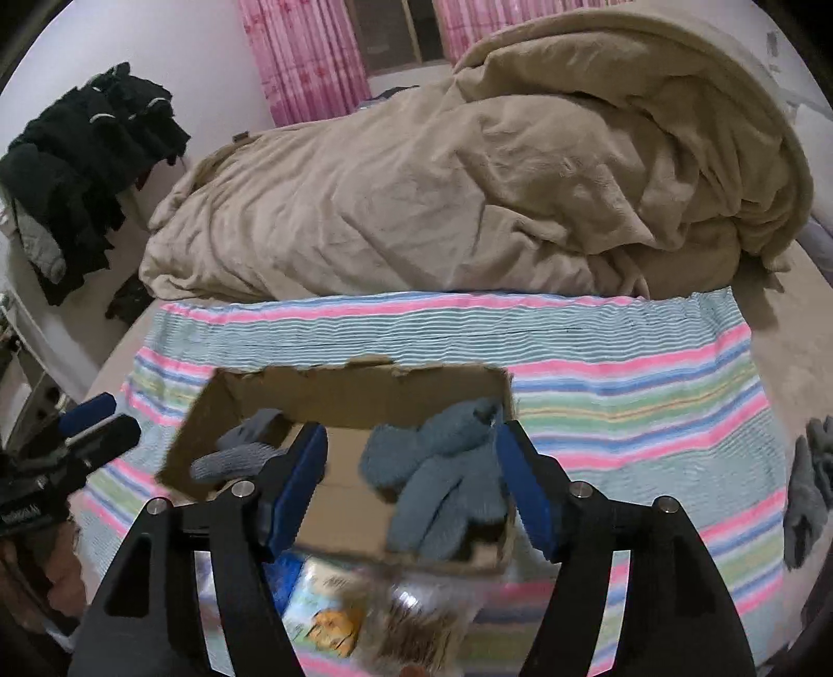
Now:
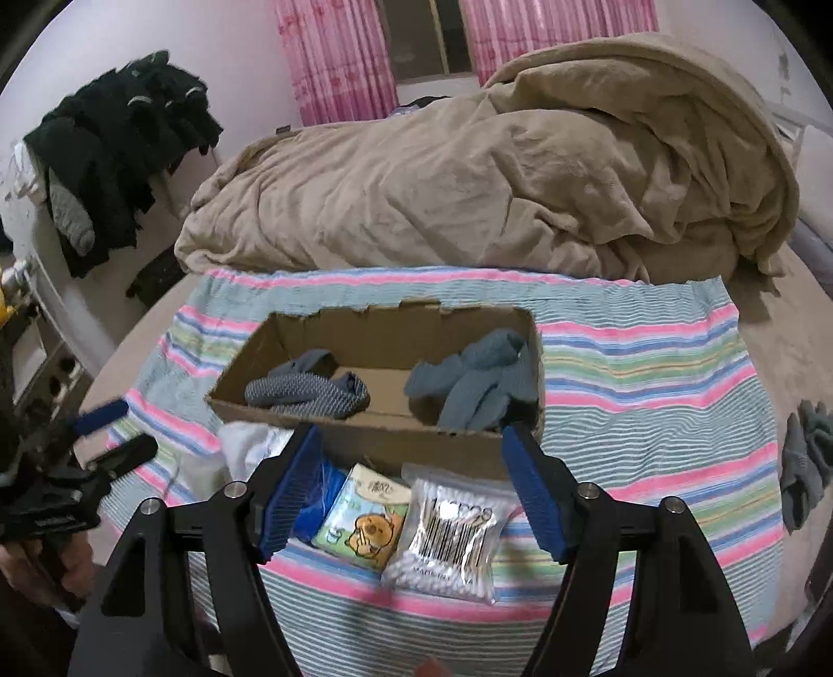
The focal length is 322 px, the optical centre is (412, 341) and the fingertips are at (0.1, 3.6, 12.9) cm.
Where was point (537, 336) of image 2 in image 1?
[513, 399]
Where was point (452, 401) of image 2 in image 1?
[405, 504]
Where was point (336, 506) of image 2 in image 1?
[292, 602]
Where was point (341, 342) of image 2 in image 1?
[292, 398]
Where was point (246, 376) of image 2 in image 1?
[191, 454]
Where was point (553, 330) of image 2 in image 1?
[538, 371]
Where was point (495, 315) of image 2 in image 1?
[461, 376]
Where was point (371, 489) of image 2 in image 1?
[327, 586]
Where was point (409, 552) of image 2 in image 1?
[371, 650]
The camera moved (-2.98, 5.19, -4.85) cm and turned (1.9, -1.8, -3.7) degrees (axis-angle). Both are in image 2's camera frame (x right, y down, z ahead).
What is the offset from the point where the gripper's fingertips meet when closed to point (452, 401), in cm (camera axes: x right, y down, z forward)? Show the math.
Match in image 1: (405, 504)
Lens distortion: too large to triangulate
Depth by eye ~ 20.0 cm
Right of the camera = (x - centre x) * depth / focal length = (452 - 412) * 20.0 / 322 = 2.5 cm
Down from the camera = (y - centre y) * depth / focal length = (401 - 341) * 20.0 / 322 = 3.7 cm
From the fingertips = (right, down, depth) - fingertips = (2.5, 3.7, 20.0) - (0.1, 3.6, 12.9) = (2.4, 0.1, 7.1) cm
If I closed now, would that point be between the fingertips? no
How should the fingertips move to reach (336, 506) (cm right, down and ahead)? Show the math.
Match in image 1: (292, 602)
Lens distortion: too large to triangulate
Depth by eye ~ 18.2 cm
Right of the camera ~ -4.8 cm
Down from the camera ~ 10.6 cm
From the fingertips = (right, down, depth) - fingertips = (-4.8, 10.6, 18.2) - (0.1, 3.6, 12.9) = (-4.9, 7.0, 5.3) cm
If I closed now, would that point be between the fingertips? no
